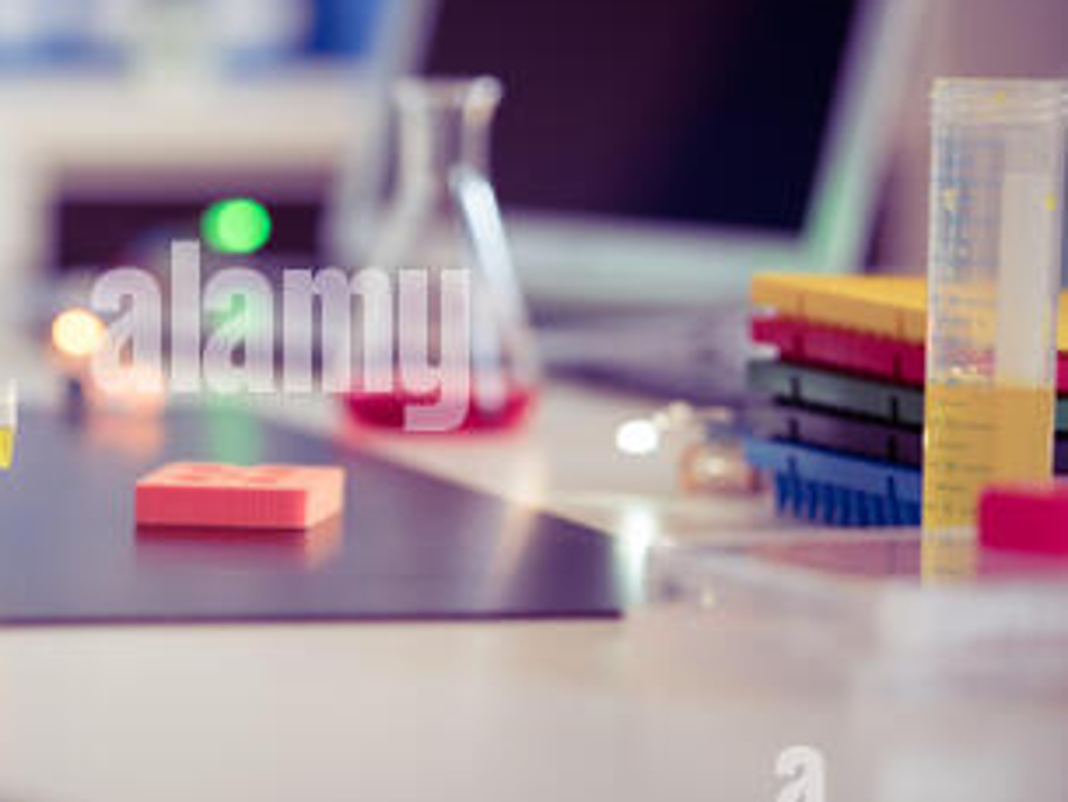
> If I'm looking through this camera, how far away is the laptop screen? Use feet. Just the number.
6
> Estimate the camera's range to the erlenmeyer flask. Use feet. Just the number.
5
